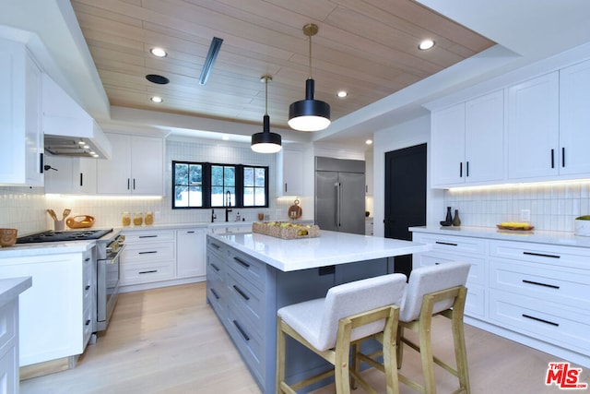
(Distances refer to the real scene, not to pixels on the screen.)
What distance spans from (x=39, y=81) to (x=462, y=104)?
382cm

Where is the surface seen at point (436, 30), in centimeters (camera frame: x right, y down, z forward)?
(108, -127, 212)

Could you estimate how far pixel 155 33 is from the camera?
2.13 m

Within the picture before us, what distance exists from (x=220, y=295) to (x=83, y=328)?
1064 millimetres

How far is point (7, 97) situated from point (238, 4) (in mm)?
1615

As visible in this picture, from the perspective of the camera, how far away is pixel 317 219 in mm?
5105

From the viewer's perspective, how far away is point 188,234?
423 centimetres

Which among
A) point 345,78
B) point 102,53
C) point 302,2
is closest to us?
point 302,2

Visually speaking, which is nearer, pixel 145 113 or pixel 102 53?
pixel 102 53

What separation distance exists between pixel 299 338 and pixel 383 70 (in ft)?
8.36

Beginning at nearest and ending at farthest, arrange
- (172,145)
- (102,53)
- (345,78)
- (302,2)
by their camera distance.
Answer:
(302,2), (102,53), (345,78), (172,145)

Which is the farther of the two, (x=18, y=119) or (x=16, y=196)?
(x=16, y=196)

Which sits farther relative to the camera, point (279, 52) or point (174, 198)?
point (174, 198)

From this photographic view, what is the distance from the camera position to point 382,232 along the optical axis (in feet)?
14.0

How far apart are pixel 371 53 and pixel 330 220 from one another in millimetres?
3222

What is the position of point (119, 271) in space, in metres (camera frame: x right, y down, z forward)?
(-2.21, 0.94, 3.49)

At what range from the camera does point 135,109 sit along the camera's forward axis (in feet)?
12.5

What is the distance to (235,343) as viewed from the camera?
90.4 inches

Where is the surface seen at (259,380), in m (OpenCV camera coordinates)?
(-0.23, 1.19, 1.79)

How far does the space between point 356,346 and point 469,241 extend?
165 centimetres

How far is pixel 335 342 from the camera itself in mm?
1230

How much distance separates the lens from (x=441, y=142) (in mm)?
3191

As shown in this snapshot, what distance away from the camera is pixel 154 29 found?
2.07 meters
